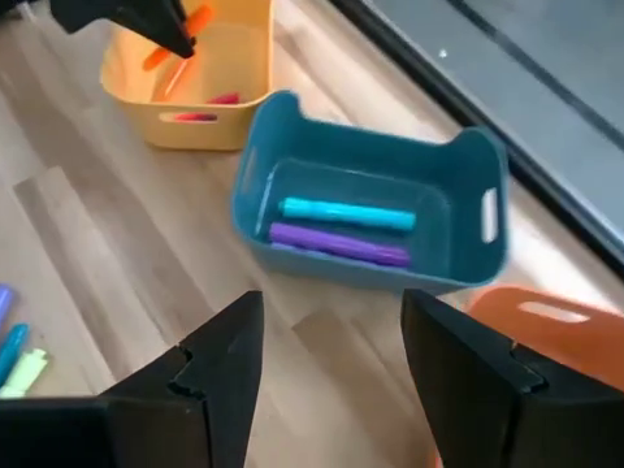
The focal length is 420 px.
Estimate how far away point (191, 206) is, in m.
0.384
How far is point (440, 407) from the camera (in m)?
0.084
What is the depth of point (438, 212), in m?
0.395
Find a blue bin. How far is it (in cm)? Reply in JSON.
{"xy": [375, 163], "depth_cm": 39.9}
